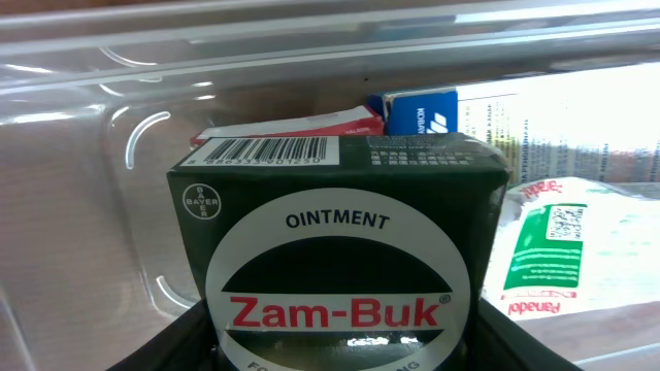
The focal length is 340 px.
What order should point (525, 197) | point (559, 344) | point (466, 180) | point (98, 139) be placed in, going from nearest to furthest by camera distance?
1. point (466, 180)
2. point (525, 197)
3. point (98, 139)
4. point (559, 344)

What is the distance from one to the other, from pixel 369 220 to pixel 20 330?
19.5 cm

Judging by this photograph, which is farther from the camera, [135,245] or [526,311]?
[135,245]

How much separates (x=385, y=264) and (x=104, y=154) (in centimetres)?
14.0

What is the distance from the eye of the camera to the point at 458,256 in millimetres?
66

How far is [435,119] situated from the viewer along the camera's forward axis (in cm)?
13.1

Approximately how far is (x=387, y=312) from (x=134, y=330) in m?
0.156

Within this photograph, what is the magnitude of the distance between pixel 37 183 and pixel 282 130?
11.0cm

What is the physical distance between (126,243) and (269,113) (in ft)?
0.300

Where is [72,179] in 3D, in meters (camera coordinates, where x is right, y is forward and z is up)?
(-0.115, 0.147, 0.003)

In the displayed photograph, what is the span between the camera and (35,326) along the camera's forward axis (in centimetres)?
16.0

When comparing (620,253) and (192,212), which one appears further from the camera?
(620,253)

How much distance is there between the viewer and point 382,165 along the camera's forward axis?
0.062m

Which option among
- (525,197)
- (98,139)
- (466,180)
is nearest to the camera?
(466,180)

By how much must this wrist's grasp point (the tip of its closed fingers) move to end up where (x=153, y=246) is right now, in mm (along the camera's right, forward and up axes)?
(-85, 64, 5)

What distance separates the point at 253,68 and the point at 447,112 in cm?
8.4

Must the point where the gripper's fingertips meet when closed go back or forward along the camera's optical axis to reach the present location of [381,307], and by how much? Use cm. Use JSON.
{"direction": "back", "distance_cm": 2.6}

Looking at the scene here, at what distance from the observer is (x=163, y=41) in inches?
5.47

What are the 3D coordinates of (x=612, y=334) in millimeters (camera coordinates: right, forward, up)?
(184, 218, -98)

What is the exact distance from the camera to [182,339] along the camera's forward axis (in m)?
0.065

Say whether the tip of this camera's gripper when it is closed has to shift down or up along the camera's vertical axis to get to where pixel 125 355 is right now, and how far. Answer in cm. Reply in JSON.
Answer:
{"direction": "down", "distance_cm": 5.3}

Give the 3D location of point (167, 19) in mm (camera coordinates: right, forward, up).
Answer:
(-68, 137, 69)

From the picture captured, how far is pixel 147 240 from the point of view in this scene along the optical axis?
15.8 cm

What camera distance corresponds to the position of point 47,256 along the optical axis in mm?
153

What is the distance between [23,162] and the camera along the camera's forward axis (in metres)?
0.142

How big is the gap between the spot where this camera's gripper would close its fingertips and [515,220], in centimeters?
7.8

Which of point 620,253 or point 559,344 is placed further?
point 559,344
